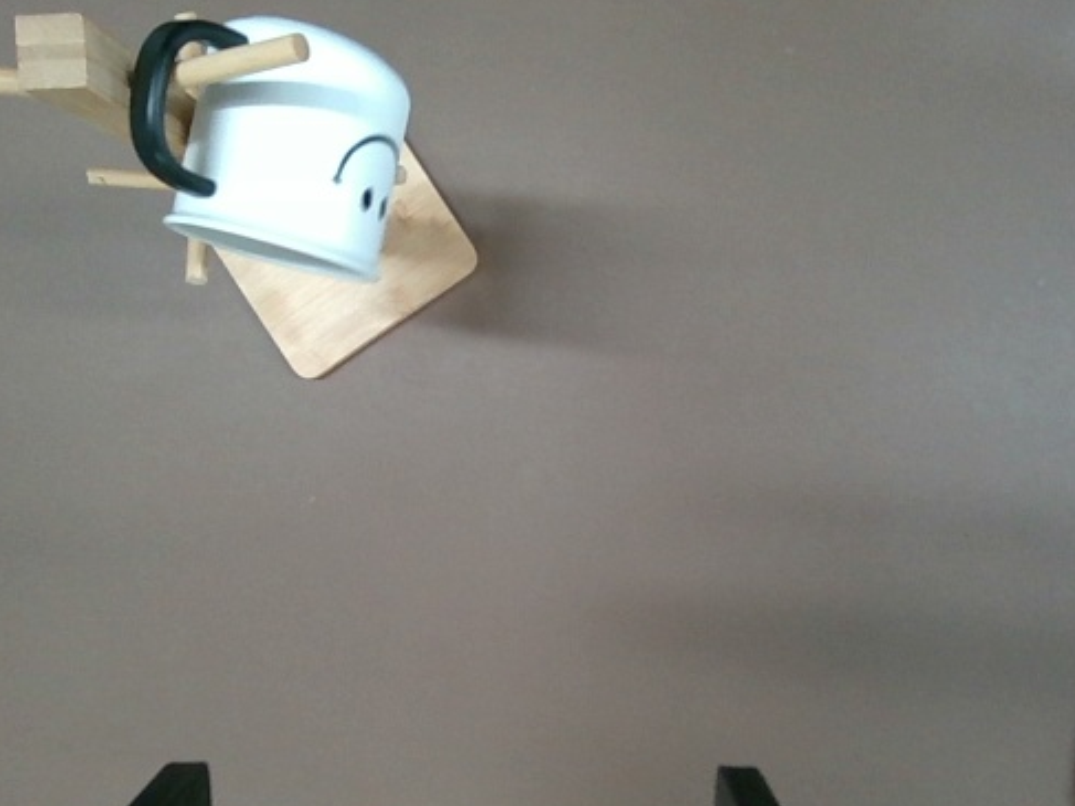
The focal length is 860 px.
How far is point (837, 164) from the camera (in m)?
0.596
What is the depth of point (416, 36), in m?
0.612
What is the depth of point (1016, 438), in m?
0.605
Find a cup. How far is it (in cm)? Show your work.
Location: (285, 171)
Edge pixels: (132, 112), (396, 165)
Size in the image = sqrt((396 - 132)**2 + (165 - 112)**2) = 269 px
True size ~ 10.6 cm
Depth = focal length * true size / size in the image = 860 * 10.6 / 269 = 33.9 cm
